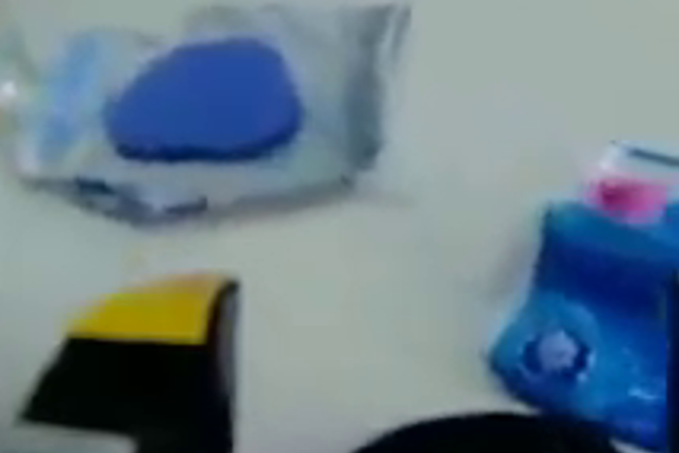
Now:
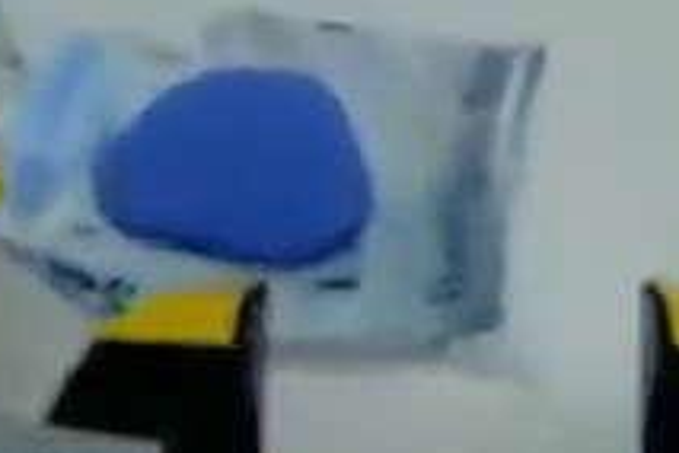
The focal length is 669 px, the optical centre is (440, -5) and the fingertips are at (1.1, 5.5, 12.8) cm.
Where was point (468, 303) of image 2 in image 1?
[367, 156]
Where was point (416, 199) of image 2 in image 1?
[332, 103]
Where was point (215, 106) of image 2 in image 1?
[188, 67]
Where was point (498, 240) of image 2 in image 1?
[380, 109]
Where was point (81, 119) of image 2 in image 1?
[92, 90]
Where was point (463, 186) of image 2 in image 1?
[361, 90]
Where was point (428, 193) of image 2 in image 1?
[340, 98]
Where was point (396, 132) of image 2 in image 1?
[319, 67]
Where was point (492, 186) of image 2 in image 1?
[379, 86]
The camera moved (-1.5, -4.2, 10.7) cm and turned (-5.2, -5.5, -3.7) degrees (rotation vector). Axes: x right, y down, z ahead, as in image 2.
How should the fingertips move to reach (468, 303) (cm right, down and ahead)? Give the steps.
Same point in image 1: (367, 156)
Lens distortion: too large to triangulate
Depth ≈ 15.7 cm
Right of the camera ≈ 0.7 cm
Down from the camera ≈ 7.8 cm
Offset = (right, down, depth) − fingertips = (0.7, 7.8, 15.7) − (1.1, 5.5, 12.8) = (-0.4, 2.3, 2.9) cm
Between the fingers? no
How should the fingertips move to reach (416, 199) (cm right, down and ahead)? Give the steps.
Same point in image 1: (332, 103)
Lens distortion: small
With the camera's turn undone = (332, 103) rotated by (5.2, 5.5, 3.7) degrees = (393, 36)
Parallax in y = 36 − 199 = -163 px
Pixels from centre = 36 − (-5) = 41 px
Depth = (focal length × move down − pixels from centre × move ahead) / parallax = (669 × (-4.2) − 41 × 10.7) / (-163) = (-2809.8 − 438.7) / (-163) = -3248.5 / (-163) = 19.9 cm
Right of the camera ≈ -0.8 cm
Down from the camera ≈ 6.3 cm
Offset = (right, down, depth) − fingertips = (-0.8, 6.3, 19.9) − (1.1, 5.5, 12.8) = (-1.9, 0.8, 7.1) cm
Between the fingers? no
